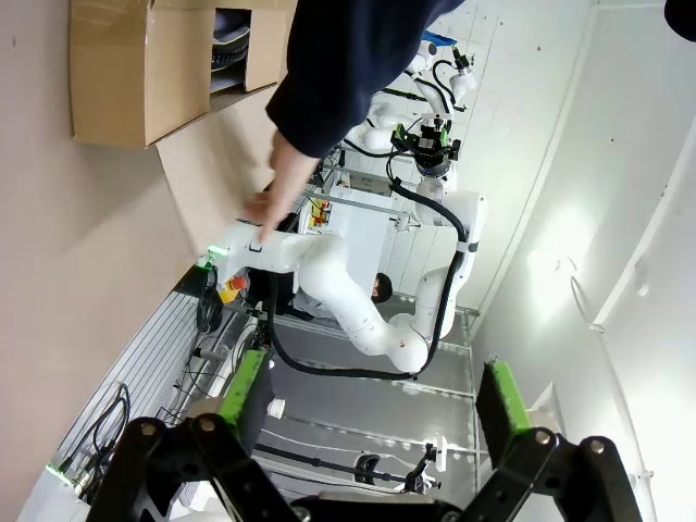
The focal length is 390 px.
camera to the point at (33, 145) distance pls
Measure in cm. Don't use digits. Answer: Twenty-six centimetres
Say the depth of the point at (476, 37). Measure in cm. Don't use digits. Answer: Two hundred seventy-seven centimetres
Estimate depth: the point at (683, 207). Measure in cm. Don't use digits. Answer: One hundred fifty-six centimetres
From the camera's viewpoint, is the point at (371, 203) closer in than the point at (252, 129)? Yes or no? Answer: No
